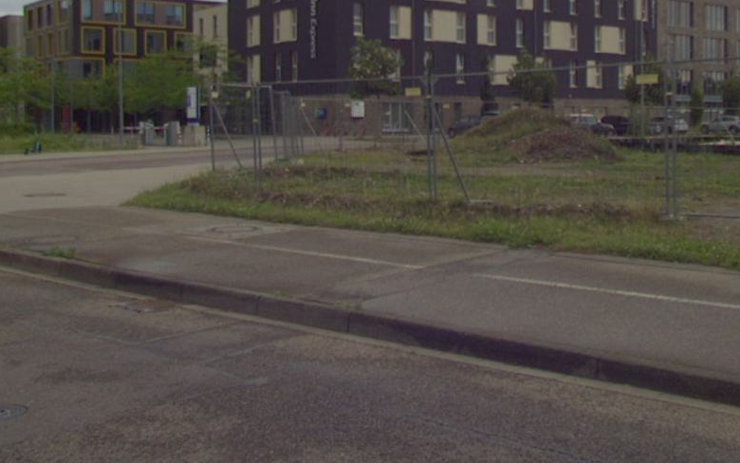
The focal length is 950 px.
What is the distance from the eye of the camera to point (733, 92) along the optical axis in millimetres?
75591

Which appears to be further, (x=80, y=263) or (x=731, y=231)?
(x=731, y=231)

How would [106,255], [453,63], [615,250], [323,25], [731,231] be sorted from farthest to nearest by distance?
[453,63] → [323,25] → [731,231] → [106,255] → [615,250]

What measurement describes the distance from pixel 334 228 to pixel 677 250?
4.46 m

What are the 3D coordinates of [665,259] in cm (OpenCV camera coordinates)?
(285, 26, 910)

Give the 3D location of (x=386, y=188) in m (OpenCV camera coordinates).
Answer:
(0.40, -0.96, 21.57)

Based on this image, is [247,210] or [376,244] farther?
[247,210]

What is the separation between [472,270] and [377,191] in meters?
11.1

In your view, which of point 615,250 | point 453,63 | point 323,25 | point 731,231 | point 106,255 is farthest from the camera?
point 453,63

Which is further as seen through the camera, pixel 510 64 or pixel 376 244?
pixel 510 64

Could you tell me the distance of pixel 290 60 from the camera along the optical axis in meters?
68.8

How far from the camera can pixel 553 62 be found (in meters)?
77.1

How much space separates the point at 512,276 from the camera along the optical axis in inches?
341

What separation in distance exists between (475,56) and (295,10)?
14.4 m

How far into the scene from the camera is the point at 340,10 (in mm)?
64077

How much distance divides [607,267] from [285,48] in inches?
2455

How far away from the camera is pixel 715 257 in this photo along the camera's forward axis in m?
9.16

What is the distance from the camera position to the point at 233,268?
9.85 meters

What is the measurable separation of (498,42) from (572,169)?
153 feet

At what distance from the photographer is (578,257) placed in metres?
9.48

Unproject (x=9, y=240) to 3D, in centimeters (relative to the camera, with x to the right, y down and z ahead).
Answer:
(-468, 10, 1256)

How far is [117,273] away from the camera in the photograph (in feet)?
31.1

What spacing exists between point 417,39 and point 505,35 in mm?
9045
